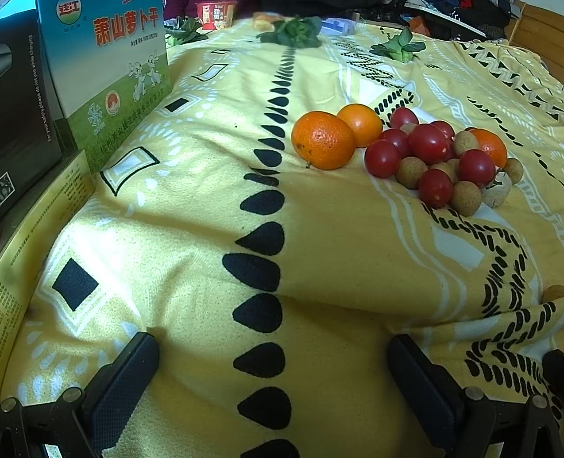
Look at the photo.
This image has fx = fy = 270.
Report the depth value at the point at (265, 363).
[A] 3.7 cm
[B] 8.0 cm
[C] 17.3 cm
B

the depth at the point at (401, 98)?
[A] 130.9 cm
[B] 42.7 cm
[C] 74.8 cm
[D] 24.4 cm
D

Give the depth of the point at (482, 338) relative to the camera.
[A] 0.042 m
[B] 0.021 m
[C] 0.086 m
C

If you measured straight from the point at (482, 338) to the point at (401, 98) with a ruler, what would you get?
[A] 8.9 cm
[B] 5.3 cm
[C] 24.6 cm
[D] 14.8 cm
C

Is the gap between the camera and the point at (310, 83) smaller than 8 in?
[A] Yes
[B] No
B

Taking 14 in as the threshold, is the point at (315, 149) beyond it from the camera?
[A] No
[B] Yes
A

